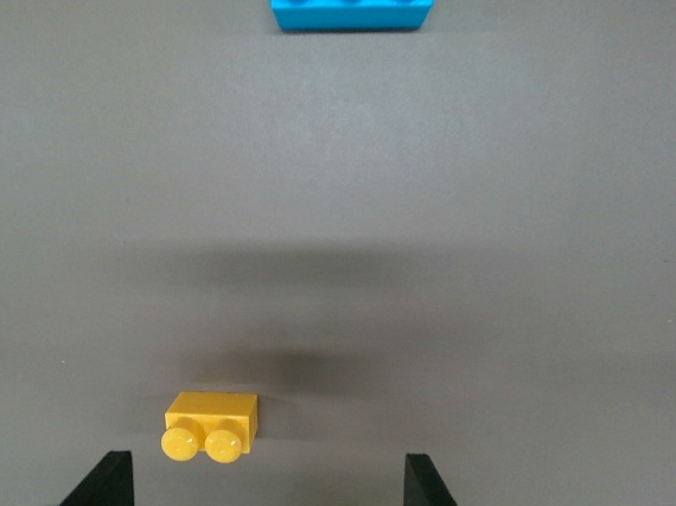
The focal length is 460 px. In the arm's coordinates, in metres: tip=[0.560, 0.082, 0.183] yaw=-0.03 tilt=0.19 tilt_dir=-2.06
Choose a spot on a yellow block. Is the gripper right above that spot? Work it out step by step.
Yellow block: at (211, 424)
Going straight down, the gripper lands at: (307, 308)
Error right in the image ≈ -0.068 m
Error up in the image ≈ -0.077 m
Image right, in the arm's axes = (cos(yaw), sin(yaw)) = (cos(-0.03), sin(-0.03)) = (1.000, -0.030)
Image up, in the arm's axes = (-sin(yaw), cos(yaw)) = (0.030, 1.000)
Move = error right × image right + error up × image up = -0.068 × (1.000, -0.030) + (-0.077) × (0.030, 1.000) = (-0.070, -0.075) m
Goal = tip + move = (0.560, 0.082) + (-0.070, -0.075) = (0.490, 0.007) m
Distance to move = √((-0.070)² + (-0.075)²) = 0.103 m
Lined up (within 0.02 m)? 0.103 ≥ 0.02, so no
